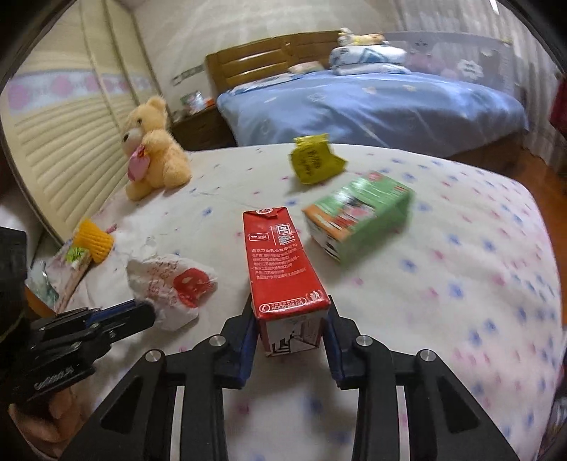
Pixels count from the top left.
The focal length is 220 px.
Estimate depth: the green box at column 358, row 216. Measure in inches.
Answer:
5.6 in
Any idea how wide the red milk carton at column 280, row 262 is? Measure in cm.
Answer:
3.0 cm
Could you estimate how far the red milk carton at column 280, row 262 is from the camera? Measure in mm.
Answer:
105 mm
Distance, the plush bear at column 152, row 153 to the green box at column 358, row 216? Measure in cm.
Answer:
37.7 cm
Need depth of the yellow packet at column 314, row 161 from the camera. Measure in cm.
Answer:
22.6 cm
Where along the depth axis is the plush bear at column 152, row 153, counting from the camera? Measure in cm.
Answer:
32.2 cm
